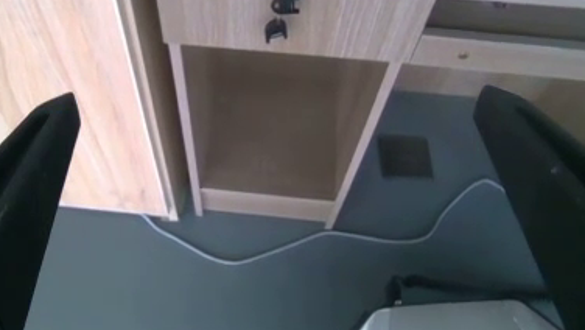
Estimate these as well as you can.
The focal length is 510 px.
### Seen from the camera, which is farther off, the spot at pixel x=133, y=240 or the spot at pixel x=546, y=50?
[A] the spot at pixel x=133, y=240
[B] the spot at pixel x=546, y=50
A

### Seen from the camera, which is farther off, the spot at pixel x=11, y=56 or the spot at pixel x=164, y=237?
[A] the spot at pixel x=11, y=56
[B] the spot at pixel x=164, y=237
B

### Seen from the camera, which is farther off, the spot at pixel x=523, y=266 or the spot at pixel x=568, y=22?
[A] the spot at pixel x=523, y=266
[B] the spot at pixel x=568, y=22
A

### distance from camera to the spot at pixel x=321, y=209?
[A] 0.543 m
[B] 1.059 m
B

